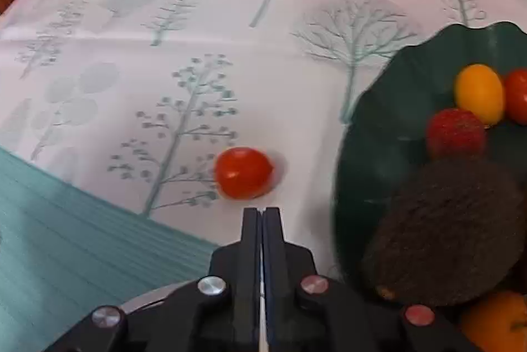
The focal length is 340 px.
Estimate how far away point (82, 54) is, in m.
0.288
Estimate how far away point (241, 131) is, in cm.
20.6
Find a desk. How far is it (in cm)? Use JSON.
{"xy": [157, 56], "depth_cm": 26.1}
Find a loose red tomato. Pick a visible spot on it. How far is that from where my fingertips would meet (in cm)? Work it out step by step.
Where the fingertips would meet: pixel (261, 221), depth ~ 12.9 cm
Loose red tomato: pixel (243, 173), depth ~ 16.9 cm
Forward = object depth - fingertip depth = 16.9 - 12.9 = 4.0 cm
Right of the fingertips ~ -0.9 cm
Down from the fingertips ~ -1.4 cm
Total distance = sqrt(forward**2 + right**2 + down**2) = sqrt(4.0**2 + (-0.9)**2 + (-1.4)**2) = 4.3 cm
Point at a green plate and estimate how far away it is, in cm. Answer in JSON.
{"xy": [390, 89], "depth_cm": 17.6}
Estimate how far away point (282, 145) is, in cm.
19.5
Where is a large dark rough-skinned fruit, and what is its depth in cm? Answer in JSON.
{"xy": [445, 235], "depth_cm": 10.2}
